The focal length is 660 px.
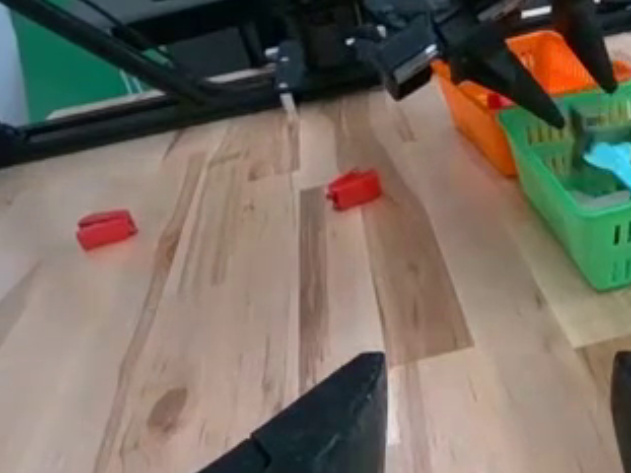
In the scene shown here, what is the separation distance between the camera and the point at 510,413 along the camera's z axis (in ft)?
0.89

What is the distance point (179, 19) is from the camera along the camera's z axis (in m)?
1.11

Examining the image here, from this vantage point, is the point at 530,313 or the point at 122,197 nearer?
the point at 530,313

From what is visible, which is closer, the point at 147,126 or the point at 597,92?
the point at 597,92

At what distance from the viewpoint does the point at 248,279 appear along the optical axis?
428 millimetres

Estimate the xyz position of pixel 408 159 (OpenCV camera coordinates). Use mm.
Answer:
(76, -61, 523)

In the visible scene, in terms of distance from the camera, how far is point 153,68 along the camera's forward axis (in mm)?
723

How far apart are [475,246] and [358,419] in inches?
12.72

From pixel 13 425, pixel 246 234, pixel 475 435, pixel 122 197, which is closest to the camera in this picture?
pixel 475 435

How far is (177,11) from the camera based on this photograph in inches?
43.50

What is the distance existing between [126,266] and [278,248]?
0.11 metres

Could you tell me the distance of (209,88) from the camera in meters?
0.75

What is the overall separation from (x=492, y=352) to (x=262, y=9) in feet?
3.07

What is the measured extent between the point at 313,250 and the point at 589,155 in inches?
7.27

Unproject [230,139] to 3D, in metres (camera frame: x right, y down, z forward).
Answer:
(-0.077, -0.092, 0.661)

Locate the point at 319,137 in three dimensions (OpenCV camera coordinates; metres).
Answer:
(0.007, -0.090, 0.612)

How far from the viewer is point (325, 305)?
0.38 m

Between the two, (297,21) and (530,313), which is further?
(297,21)

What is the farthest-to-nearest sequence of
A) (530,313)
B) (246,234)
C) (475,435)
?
1. (246,234)
2. (530,313)
3. (475,435)

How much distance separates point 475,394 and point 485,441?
28 millimetres

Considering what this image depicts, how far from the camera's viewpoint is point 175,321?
409 mm

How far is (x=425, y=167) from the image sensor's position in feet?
1.66

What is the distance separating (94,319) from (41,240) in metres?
0.15
